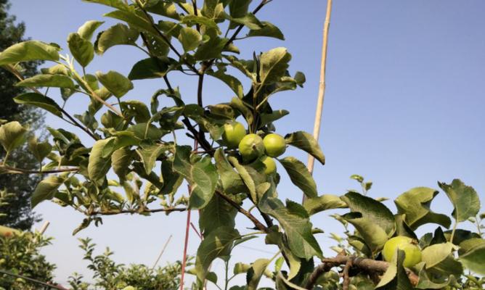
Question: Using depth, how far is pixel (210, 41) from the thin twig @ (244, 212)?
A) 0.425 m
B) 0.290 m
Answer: B

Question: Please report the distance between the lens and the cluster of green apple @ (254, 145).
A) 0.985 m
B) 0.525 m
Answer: A

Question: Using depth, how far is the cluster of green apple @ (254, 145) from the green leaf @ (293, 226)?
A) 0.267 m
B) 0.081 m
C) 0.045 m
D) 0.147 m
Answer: D

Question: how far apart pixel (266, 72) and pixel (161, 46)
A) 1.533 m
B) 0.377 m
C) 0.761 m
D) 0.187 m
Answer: D

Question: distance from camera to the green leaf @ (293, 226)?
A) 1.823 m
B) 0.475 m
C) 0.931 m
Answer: C

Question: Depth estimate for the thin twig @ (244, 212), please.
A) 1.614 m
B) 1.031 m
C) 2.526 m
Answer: B

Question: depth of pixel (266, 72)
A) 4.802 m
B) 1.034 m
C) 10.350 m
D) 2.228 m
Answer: B

